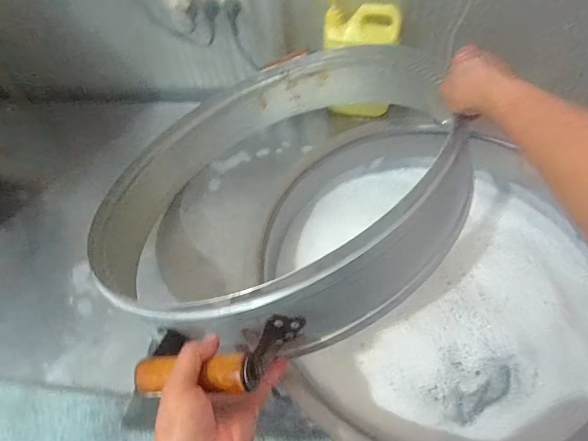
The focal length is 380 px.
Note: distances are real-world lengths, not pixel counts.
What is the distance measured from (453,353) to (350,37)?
57.9cm

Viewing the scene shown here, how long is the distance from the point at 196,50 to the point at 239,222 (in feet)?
1.37

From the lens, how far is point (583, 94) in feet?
2.55

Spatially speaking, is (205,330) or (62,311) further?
(62,311)

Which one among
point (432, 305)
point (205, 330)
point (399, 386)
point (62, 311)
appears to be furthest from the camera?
point (62, 311)

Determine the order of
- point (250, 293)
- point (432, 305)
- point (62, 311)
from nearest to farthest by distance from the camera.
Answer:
point (250, 293) < point (432, 305) < point (62, 311)

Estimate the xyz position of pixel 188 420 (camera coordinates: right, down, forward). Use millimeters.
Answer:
(-75, 142, 267)

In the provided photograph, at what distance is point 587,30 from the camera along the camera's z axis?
69.9 centimetres

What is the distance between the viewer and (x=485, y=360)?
448 millimetres

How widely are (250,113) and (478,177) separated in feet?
1.49

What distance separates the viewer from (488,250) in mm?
548

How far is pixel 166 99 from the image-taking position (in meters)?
0.98

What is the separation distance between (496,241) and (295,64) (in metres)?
0.48

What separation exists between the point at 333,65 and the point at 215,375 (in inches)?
23.16

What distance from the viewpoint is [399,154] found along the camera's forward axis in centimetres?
61.8

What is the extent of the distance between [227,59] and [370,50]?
364 mm

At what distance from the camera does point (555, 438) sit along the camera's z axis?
1.317ft

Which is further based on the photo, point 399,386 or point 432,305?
point 432,305

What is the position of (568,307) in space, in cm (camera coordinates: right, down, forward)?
(34.7, 11.0, 47.6)

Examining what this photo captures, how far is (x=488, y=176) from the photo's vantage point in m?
0.62

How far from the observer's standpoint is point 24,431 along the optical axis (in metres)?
0.51

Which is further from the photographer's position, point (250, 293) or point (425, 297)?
point (425, 297)

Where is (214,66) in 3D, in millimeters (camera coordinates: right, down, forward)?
(-185, -359, 877)
